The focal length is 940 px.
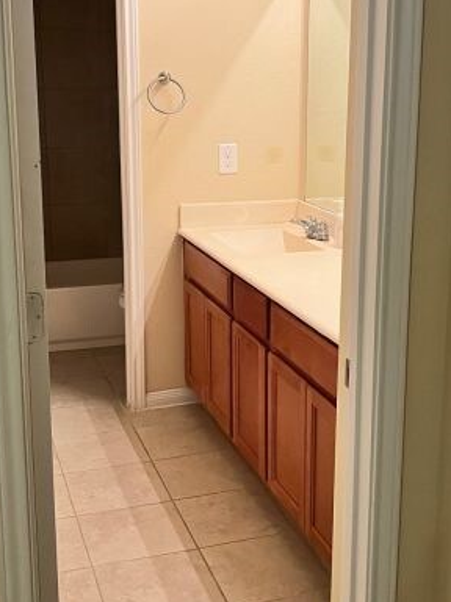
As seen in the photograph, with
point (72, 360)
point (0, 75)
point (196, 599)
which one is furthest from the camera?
point (72, 360)

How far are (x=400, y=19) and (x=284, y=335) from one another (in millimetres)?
1466

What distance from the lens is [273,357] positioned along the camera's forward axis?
305 centimetres

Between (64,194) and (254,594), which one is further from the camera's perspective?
(64,194)

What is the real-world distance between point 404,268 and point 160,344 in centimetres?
250

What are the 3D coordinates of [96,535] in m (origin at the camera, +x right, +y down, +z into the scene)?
(-0.42, 0.77, 3.12)

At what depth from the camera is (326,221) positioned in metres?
3.75

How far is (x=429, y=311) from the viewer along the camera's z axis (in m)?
1.74

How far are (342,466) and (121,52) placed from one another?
7.55 feet

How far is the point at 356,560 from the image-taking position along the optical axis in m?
1.85

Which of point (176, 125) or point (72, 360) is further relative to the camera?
point (72, 360)

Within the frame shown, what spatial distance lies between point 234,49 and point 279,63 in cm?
21

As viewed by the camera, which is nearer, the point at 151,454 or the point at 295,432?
the point at 295,432

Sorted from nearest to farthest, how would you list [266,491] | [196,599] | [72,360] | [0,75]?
1. [0,75]
2. [196,599]
3. [266,491]
4. [72,360]

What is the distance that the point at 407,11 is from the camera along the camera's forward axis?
158 cm

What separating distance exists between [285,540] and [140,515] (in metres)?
0.52

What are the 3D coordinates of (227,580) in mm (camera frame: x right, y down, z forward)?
(7, 845, 2861)

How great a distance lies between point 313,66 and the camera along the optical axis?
151 inches

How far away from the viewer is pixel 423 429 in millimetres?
1796

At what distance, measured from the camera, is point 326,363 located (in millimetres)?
2571

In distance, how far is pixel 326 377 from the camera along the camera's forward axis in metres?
2.59

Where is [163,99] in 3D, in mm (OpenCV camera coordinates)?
(-252, -823, 3800)

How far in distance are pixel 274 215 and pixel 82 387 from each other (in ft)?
4.11
